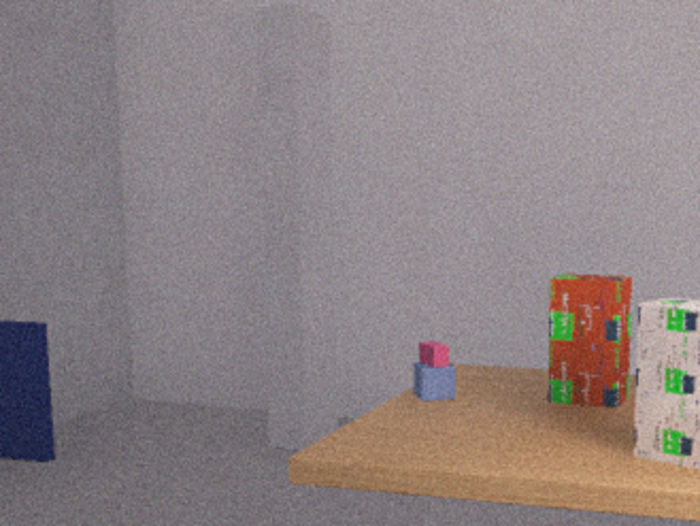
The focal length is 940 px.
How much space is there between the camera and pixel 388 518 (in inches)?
107.66

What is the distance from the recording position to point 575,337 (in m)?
1.184

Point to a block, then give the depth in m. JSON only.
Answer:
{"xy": [432, 382], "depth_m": 1.242}

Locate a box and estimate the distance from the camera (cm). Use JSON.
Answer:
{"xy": [690, 382], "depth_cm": 89.9}

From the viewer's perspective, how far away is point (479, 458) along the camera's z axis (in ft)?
3.193

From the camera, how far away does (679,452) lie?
91.2 cm
